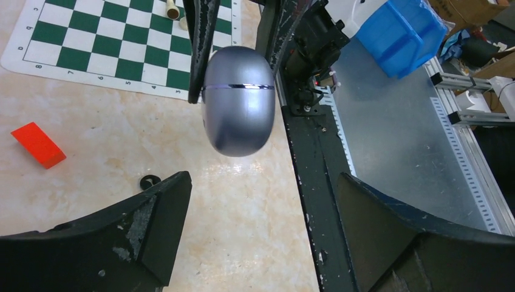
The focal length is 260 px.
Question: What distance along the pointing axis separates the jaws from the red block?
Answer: 4.5 in in the pointing direction.

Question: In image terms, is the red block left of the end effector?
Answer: yes

